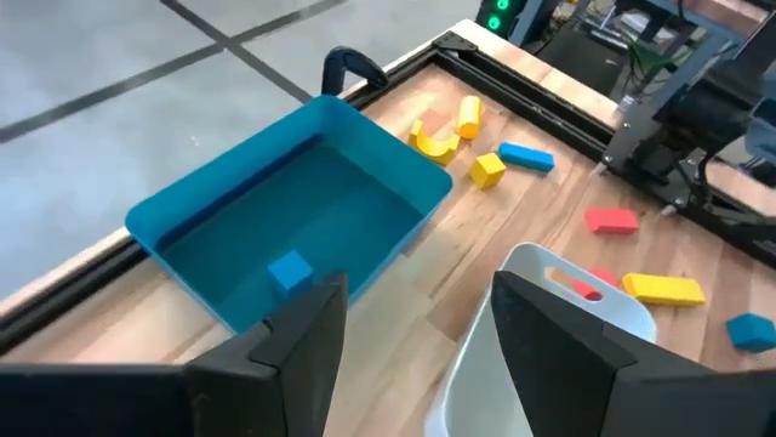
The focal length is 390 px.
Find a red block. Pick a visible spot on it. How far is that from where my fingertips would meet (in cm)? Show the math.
Where the fingertips would meet: at (427, 290), depth ≈ 11.0 cm
Red block: at (610, 220), depth ≈ 49.7 cm
Ahead = object depth - fingertip depth = 49.7 - 11.0 = 38.7 cm
Right of the fingertips ≈ 27.0 cm
Down from the fingertips ≈ -2.1 cm
Straight-line distance = √(ahead² + right² + down²) = √(38.7² + 27.0² + (-2.1)²) = 47.2 cm
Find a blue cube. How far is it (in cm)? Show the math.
Position in the image: (289, 268)
Opposite edges: (276, 284), (307, 264)
Size in pixels = √((307 - 276)² + (284 - 264)²) = 37 px
Physical size ≈ 3.2 cm
Distance from the camera = focal length · physical size / size in pixels = 390 · 3.2 / 37 = 33.7 cm
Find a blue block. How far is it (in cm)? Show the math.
Position in the image: (749, 328)
Opposite edges: (751, 313), (751, 351)
Size in pixels = 351 - 313 = 38 px
Physical size ≈ 4.2 cm
Distance from the camera = focal length · physical size / size in pixels = 390 · 4.2 / 38 = 43.1 cm
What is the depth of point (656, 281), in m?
0.455
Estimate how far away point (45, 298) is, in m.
0.318
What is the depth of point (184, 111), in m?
1.595
